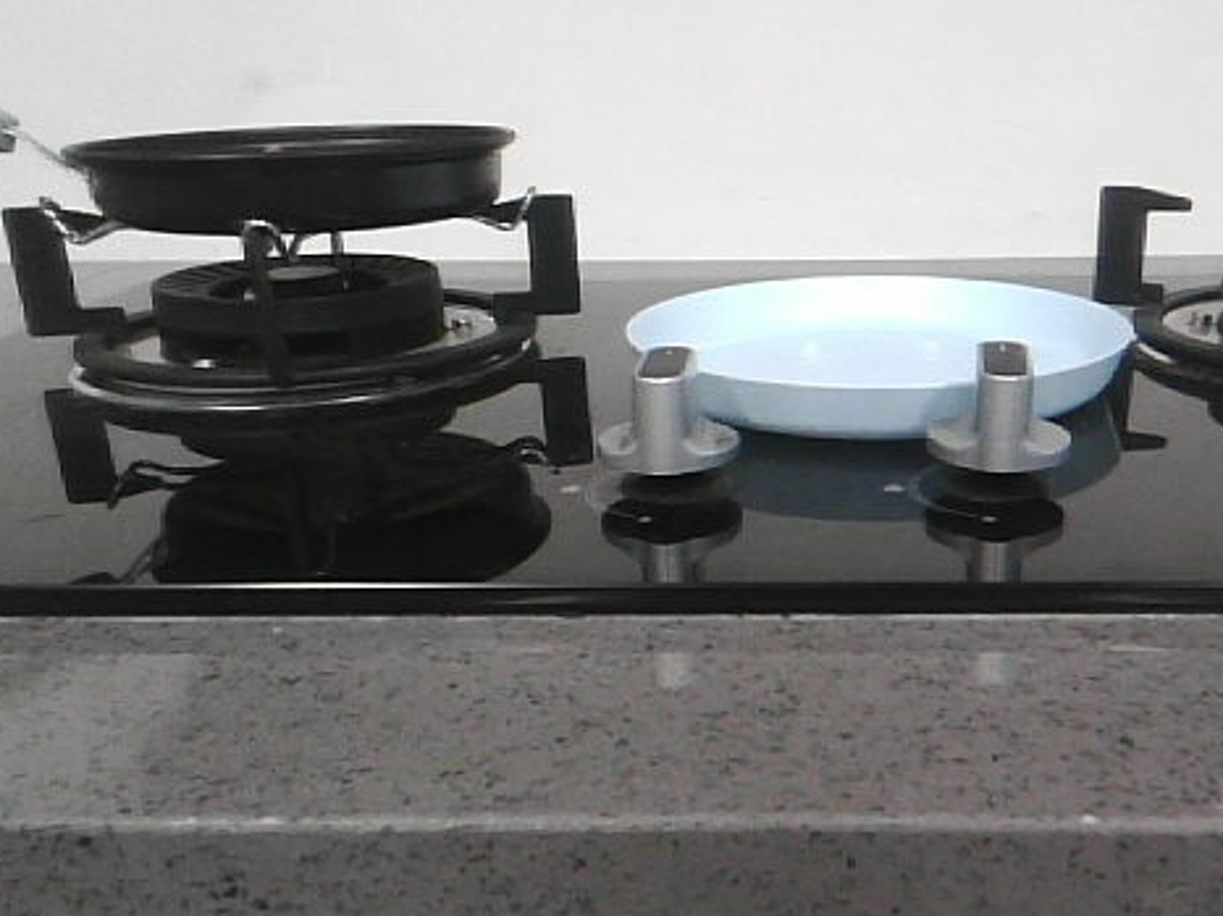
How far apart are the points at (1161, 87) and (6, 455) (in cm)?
76.4
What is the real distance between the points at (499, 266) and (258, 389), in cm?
36.0
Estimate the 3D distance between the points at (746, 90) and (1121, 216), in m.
0.30
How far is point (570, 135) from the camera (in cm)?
76.6
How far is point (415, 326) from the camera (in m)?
0.51
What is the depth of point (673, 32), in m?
0.74
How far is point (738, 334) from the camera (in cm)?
54.0
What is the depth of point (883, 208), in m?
0.78
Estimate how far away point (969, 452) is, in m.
0.35
